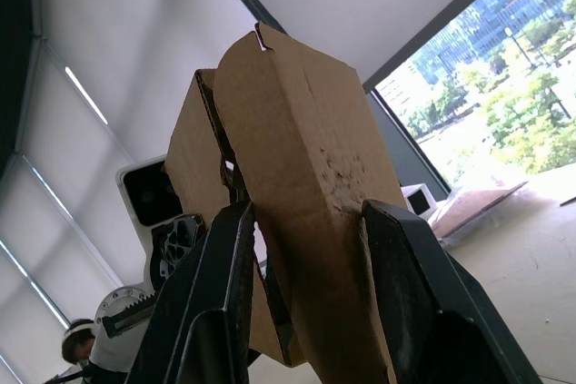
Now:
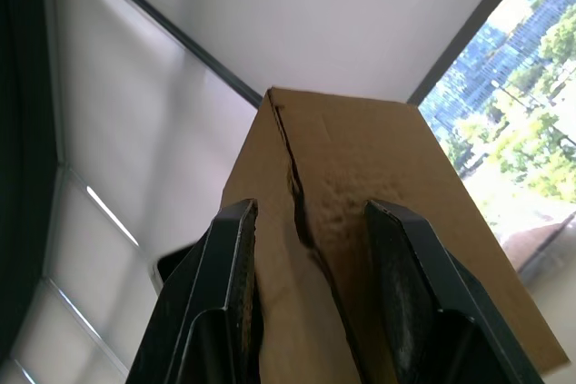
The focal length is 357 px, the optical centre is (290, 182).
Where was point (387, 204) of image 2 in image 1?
on the gripper
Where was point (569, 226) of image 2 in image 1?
[514, 194]
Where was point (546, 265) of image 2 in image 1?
[485, 223]
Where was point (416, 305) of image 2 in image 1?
on the gripper
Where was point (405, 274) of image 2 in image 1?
on the gripper
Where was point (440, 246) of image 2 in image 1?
on the gripper
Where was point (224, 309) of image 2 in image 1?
on the gripper
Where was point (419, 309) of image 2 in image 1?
on the gripper
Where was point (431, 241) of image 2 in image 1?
on the gripper
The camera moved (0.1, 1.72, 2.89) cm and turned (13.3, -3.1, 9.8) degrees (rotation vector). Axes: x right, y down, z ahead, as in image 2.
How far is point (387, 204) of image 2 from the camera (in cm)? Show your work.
Same point in image 1: it moves with the camera, so can't triangulate
Estimated depth ≈ 9.5 cm
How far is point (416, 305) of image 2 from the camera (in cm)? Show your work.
Same point in image 1: it moves with the camera, so can't triangulate
Estimated depth ≈ 6.8 cm
